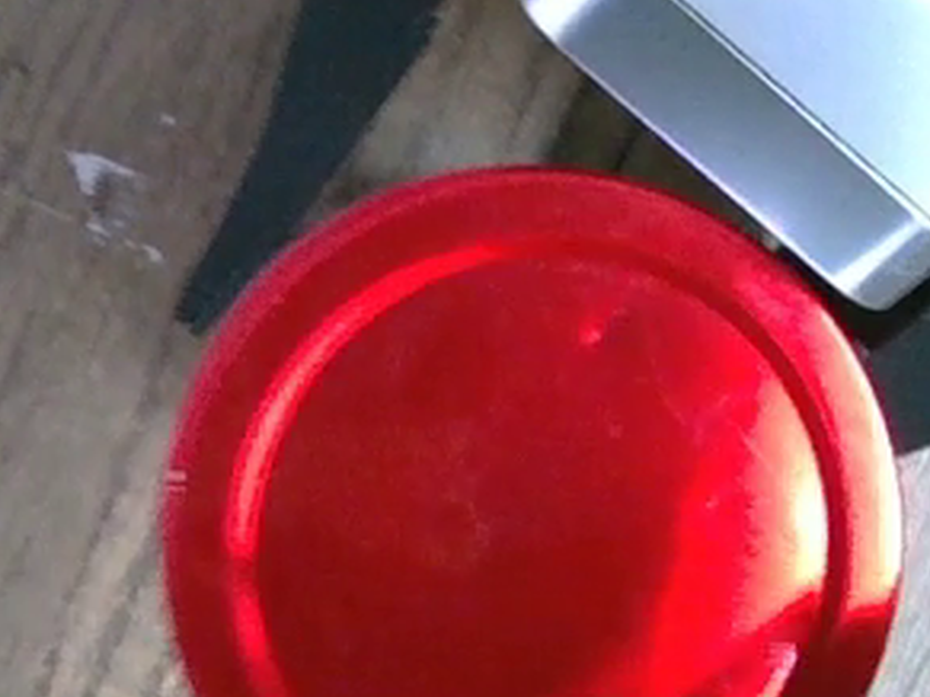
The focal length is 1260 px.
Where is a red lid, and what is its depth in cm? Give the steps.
Location: (535, 509)
Opposite edges: (164, 543), (899, 543)
Span in pixels = 899 - 164 = 735 px
Real span ~ 6.3 cm
Distance from the camera = focal length * real span / span in pixels = 1260 * 6.3 / 735 = 10.8 cm
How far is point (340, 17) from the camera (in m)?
0.16
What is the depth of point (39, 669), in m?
0.22
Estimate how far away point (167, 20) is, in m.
0.22
